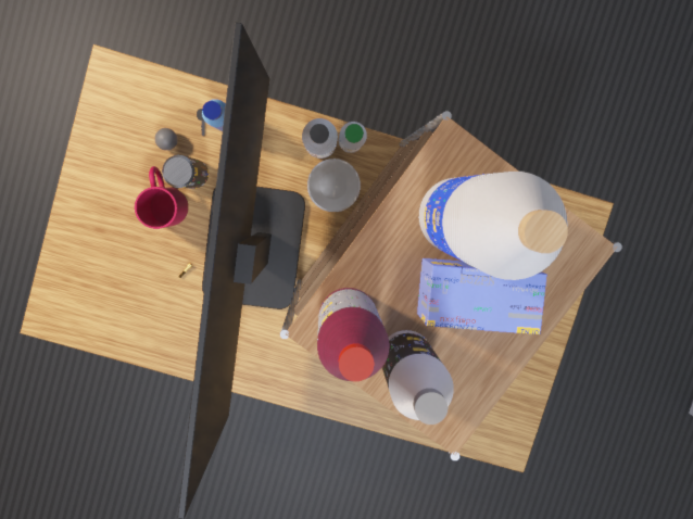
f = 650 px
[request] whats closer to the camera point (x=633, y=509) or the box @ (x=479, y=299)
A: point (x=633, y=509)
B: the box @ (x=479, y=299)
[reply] B
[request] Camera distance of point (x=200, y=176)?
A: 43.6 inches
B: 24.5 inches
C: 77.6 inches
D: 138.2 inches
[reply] A
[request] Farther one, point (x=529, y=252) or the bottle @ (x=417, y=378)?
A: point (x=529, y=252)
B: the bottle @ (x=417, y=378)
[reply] B
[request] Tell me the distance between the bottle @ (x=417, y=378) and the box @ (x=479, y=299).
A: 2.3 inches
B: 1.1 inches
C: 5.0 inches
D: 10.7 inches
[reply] C
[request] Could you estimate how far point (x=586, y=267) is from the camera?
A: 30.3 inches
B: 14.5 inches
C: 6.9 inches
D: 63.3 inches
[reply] A
